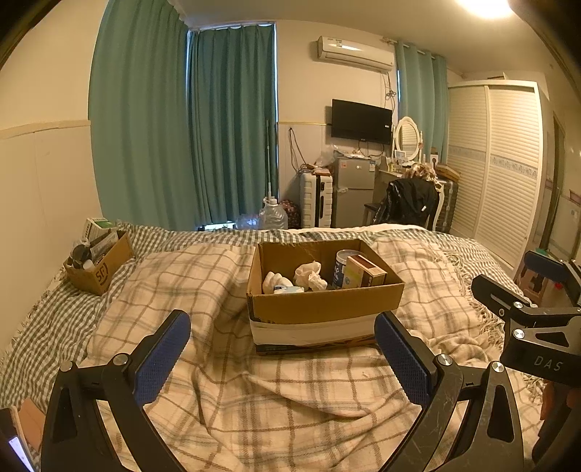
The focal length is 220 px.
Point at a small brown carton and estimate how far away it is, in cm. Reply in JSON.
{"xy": [365, 276], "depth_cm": 32.2}
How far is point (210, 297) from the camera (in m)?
0.372
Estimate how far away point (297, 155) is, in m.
2.259
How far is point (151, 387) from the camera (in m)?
0.065
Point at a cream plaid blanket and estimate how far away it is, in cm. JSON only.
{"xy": [290, 399], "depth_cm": 23.4}
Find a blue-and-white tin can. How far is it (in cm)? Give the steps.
Position in the image: (341, 266)
Opposite edges: (332, 284), (349, 249)
Size in pixels = sqrt((349 - 332)**2 + (284 - 249)**2) = 39 px
Real size ~ 7.7 cm
Distance = focal length * real size / size in pixels = 220 * 7.7 / 39 = 43.4 cm
